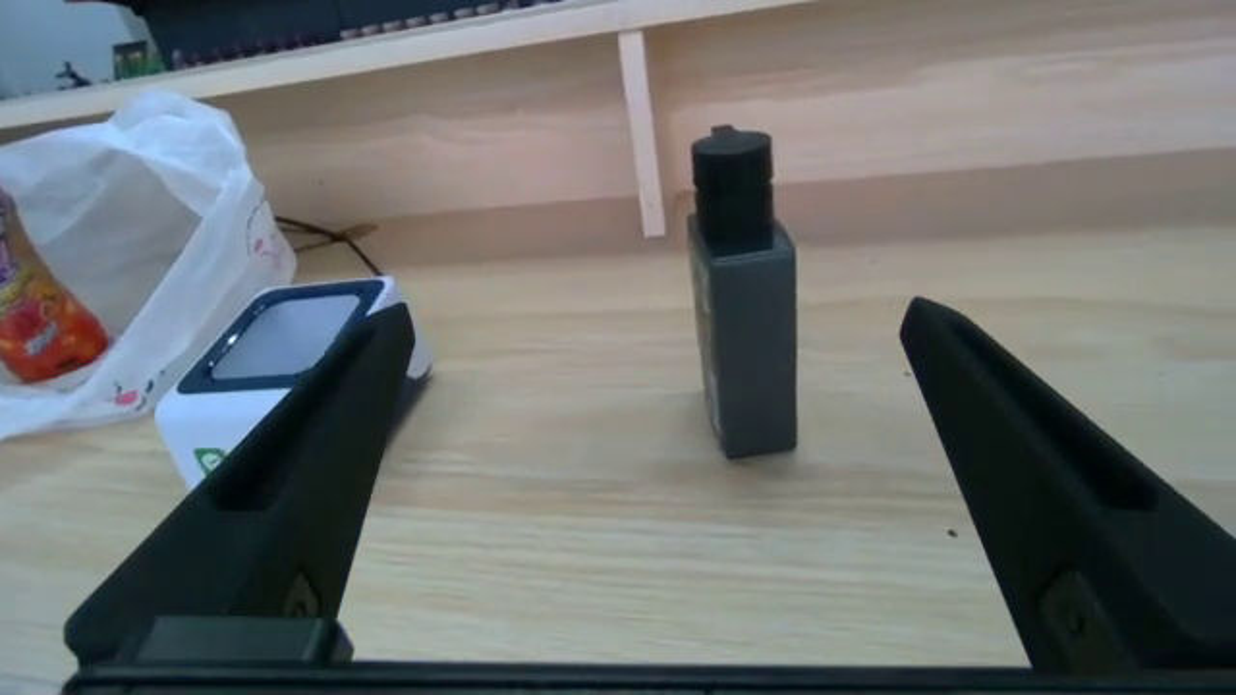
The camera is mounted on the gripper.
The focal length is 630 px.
Prompt: Sharing only one half of the picture, left or right, which half would mostly leave out the bag at column 136, row 190?
Response: right

Prompt: If the bag at column 136, row 190 were pushed a little toward the left edge of the frame, would it get farther from the centre?
Response: yes

